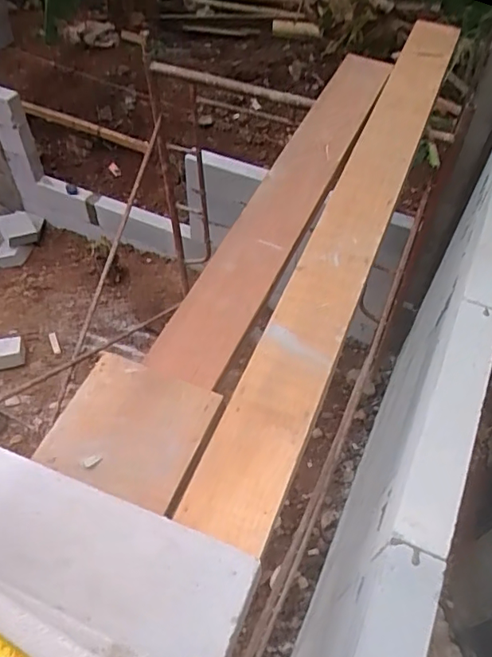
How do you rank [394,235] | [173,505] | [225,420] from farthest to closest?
[394,235] → [225,420] → [173,505]

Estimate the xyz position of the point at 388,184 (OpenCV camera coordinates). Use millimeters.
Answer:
(447, -453, 1717)

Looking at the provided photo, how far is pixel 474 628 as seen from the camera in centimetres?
245.9

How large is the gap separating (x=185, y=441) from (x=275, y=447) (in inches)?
7.68

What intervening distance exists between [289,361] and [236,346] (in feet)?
0.448

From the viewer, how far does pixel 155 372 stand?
127.7 cm

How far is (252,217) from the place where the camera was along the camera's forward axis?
1636mm

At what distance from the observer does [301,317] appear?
1385 mm

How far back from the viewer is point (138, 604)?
33.95 inches

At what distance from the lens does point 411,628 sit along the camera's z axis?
91.7 cm

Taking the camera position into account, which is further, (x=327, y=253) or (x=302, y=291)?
(x=327, y=253)

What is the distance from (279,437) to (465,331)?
1.904 ft

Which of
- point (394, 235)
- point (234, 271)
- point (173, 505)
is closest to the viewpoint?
point (173, 505)

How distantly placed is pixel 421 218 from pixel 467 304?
44.33 inches

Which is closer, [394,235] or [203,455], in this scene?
[203,455]

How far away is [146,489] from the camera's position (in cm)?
111.6

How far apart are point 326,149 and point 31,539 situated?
1.476 meters

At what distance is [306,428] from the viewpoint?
3.925ft

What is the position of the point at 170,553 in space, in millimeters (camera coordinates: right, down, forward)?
(-126, 379, 915)

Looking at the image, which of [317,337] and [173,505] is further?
[317,337]

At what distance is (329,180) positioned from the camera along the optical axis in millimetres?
1775

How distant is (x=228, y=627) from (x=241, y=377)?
1.795 ft

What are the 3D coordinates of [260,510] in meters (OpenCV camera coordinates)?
(0.029, 0.360, 1.078)
